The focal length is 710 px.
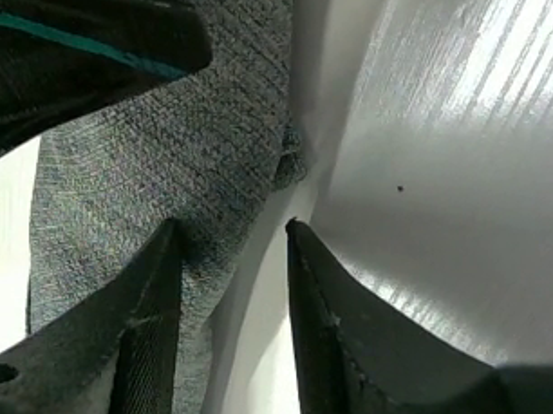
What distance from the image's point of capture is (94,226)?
0.523 ft

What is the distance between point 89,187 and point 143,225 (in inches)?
0.57

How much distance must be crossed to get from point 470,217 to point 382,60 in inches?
1.17

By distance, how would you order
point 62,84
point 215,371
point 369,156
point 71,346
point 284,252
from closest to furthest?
point 71,346, point 62,84, point 369,156, point 284,252, point 215,371

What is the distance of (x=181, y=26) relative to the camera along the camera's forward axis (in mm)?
105

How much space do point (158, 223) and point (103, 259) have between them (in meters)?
0.019

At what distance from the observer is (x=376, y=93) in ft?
0.401

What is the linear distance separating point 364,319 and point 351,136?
46 mm

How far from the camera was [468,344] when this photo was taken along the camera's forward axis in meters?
0.127

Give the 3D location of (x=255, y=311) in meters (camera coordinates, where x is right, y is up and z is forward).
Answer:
(-0.005, -0.025, 0.179)

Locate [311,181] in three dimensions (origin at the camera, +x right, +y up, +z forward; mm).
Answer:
(7, 6, 143)

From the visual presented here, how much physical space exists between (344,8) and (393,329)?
0.058 m

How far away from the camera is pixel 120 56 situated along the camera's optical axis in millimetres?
104

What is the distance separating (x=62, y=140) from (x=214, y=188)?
3.5 centimetres

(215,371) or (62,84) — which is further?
(215,371)

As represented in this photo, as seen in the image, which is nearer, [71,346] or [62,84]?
[71,346]

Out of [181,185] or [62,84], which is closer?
[62,84]

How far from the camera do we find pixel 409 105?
0.118 m

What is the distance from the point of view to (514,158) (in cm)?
10.8

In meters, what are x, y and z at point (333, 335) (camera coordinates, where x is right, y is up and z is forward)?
(0.007, -0.015, 0.089)

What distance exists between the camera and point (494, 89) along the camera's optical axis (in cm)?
10.6

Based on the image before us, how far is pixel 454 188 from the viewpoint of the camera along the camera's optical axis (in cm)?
11.8

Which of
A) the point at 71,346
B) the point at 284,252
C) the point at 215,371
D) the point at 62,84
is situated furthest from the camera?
the point at 215,371
